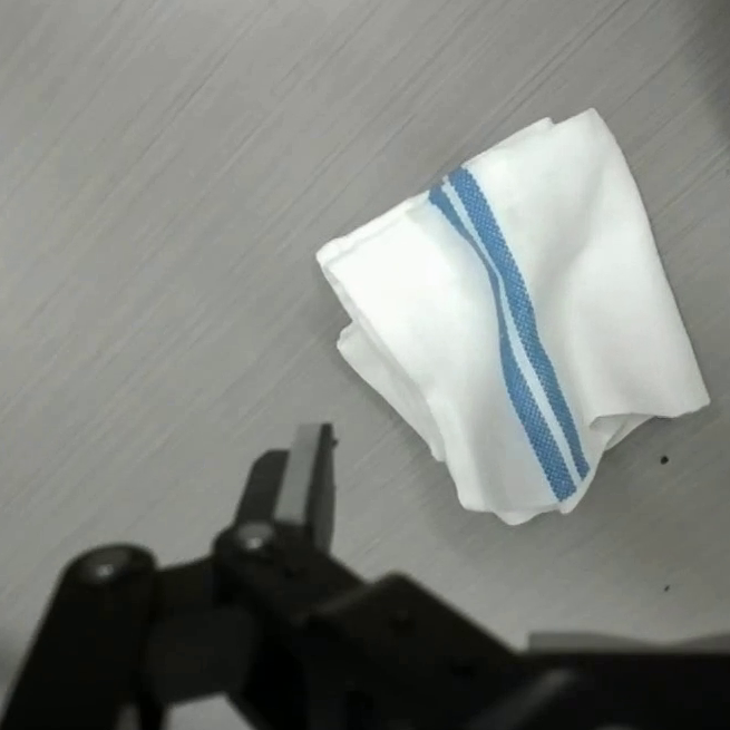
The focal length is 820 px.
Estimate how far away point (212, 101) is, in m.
0.359
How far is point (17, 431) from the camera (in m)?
0.434
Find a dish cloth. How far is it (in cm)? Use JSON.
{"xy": [515, 340], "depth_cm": 32.5}
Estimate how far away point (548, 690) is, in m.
0.079
